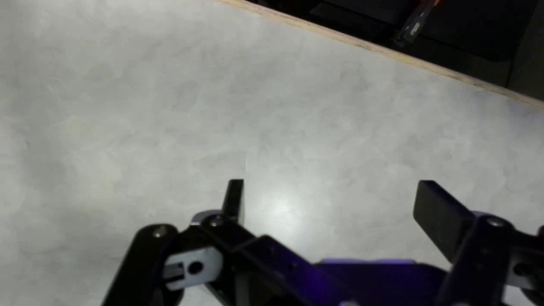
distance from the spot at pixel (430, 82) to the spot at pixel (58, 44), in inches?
20.5

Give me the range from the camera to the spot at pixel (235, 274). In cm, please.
9.7

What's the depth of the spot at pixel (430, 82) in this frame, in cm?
47.4

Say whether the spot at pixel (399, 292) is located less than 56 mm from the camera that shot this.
No

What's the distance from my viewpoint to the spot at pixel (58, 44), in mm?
415

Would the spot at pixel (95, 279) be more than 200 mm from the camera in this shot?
Yes

